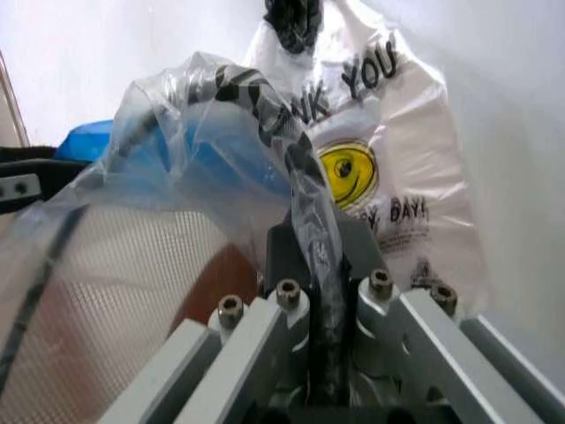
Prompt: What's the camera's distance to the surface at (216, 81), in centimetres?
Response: That's 13.8 centimetres.

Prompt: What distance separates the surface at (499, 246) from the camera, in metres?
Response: That's 0.358 metres.

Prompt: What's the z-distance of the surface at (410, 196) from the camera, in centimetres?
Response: About 35.0 centimetres from the camera.

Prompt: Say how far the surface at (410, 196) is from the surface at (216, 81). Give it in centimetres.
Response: I get 28.7 centimetres.

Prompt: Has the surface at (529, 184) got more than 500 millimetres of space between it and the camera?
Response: No.

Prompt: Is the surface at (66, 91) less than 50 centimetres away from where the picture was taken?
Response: No.

